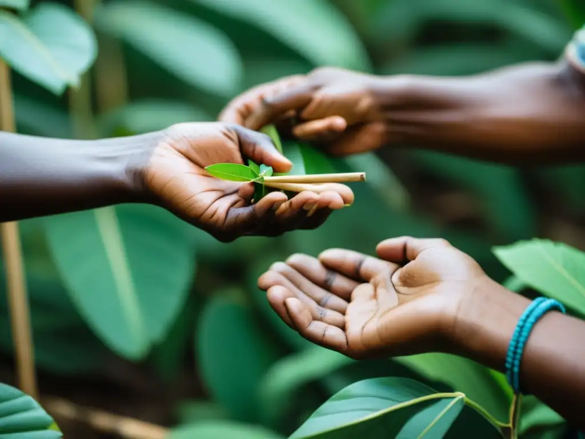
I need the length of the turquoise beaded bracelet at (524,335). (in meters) I'd put the turquoise beaded bracelet at (524,335) at 0.063 m.
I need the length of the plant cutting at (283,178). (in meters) I'd put the plant cutting at (283,178) at 0.124 m.
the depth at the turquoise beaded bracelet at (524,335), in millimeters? 611 mm.
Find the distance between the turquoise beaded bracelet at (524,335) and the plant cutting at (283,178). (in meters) Around 0.216 m, point to point.
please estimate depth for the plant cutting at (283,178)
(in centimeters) Somewhere near 69.2 cm.
